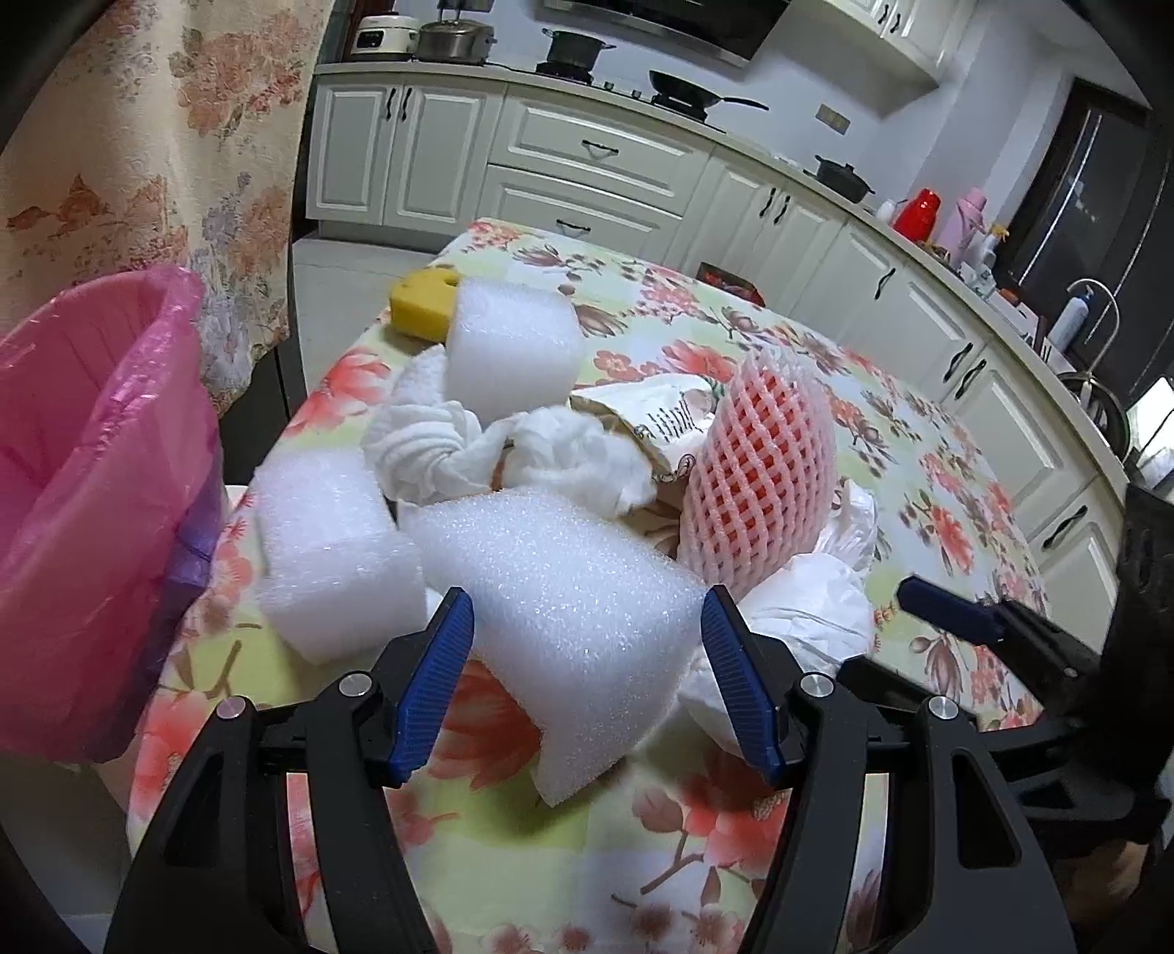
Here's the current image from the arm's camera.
Between the white foam block seen at column 588, row 621 and the yellow sponge seen at column 422, row 296, the greater distance from the camera belongs to the yellow sponge.
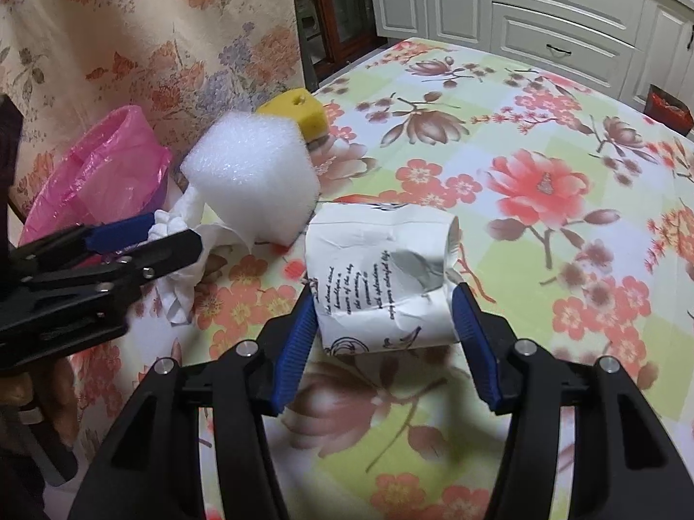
Between the white foam block seen at column 251, row 168 and the yellow sponge seen at column 295, row 104, the greater distance from the camera belongs to the yellow sponge.
